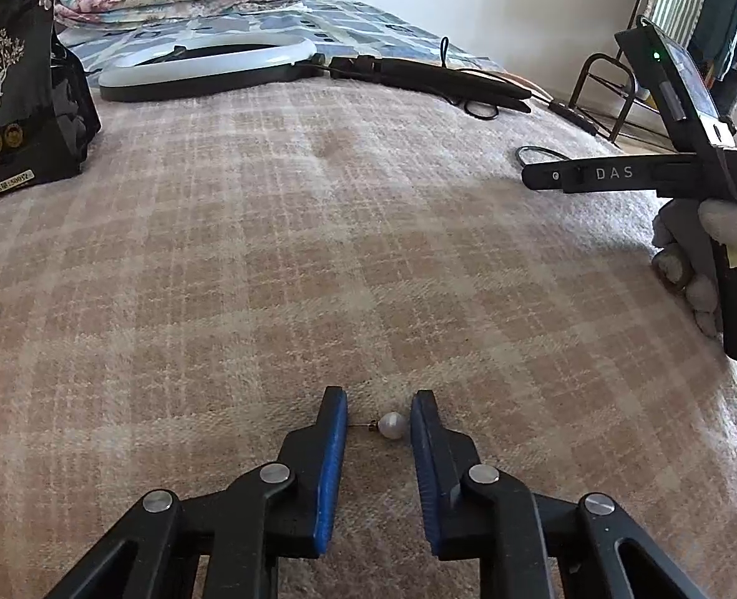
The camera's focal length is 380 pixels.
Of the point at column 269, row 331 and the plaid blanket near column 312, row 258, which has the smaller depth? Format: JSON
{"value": "point at column 269, row 331"}
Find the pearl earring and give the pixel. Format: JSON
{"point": [393, 426]}
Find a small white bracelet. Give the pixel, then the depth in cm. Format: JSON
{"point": null, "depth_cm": null}
